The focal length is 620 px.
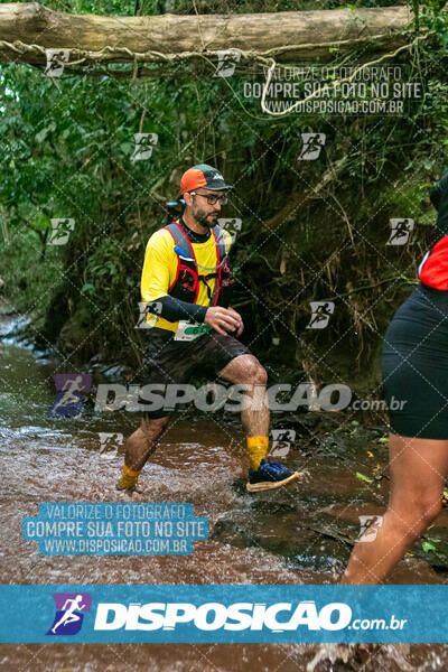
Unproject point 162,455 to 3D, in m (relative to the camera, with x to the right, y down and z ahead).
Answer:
(-0.55, 1.08, 5.62)

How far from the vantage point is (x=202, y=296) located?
13.8 feet

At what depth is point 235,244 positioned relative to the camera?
23.4 feet

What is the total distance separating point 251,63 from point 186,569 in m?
4.47

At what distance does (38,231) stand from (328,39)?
272 inches

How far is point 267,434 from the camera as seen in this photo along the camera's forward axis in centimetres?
412

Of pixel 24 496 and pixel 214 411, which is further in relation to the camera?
pixel 214 411

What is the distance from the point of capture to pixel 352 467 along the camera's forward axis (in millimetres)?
5020

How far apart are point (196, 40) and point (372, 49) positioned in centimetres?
162

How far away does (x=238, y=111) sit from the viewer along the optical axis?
22.0ft

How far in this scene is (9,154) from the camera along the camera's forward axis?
25.7 ft

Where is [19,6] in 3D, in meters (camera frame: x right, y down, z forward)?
(-1.76, -2.85, 5.38)

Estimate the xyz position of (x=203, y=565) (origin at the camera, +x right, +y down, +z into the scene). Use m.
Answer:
(-0.11, 1.27, 3.45)

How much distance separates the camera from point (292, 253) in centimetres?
661

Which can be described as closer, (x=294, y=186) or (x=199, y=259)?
(x=199, y=259)

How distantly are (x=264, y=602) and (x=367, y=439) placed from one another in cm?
278

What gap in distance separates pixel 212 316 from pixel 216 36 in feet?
10.6

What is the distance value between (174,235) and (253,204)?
318 cm

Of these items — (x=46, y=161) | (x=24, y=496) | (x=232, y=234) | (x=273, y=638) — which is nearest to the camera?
(x=273, y=638)

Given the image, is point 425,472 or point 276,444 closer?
point 425,472

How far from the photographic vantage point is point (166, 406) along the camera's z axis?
4.09 m

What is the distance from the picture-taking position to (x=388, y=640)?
106 inches

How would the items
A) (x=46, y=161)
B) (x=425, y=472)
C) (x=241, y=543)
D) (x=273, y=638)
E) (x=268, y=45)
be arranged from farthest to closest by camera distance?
(x=46, y=161), (x=268, y=45), (x=241, y=543), (x=273, y=638), (x=425, y=472)
